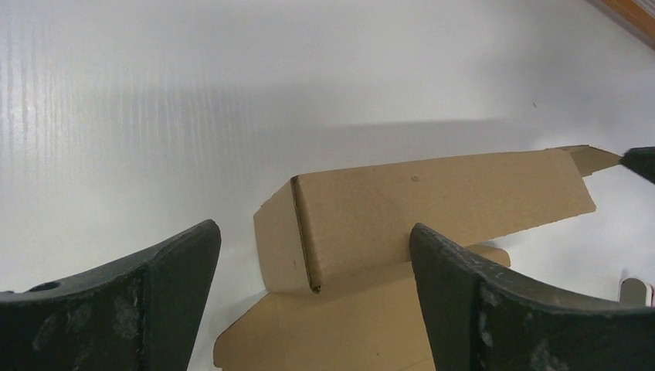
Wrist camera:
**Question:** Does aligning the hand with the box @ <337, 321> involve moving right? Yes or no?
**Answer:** Yes

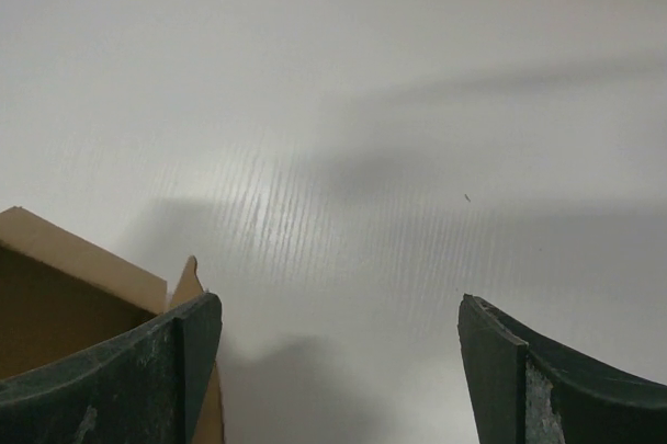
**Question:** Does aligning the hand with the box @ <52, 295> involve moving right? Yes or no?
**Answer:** No

